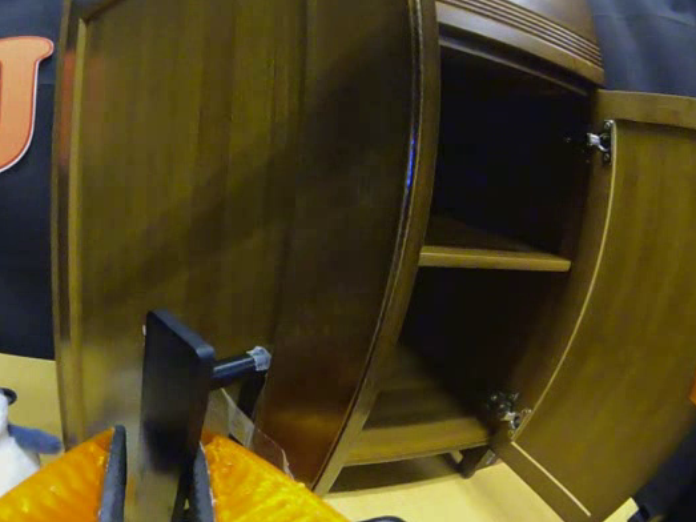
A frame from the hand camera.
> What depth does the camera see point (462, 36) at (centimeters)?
32.2cm.
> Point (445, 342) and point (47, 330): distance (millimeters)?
716mm.
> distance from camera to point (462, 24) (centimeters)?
31.6cm.
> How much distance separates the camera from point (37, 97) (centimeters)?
49.9cm.
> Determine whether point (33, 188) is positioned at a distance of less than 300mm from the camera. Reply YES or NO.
NO.
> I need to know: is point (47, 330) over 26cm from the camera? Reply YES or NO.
YES.
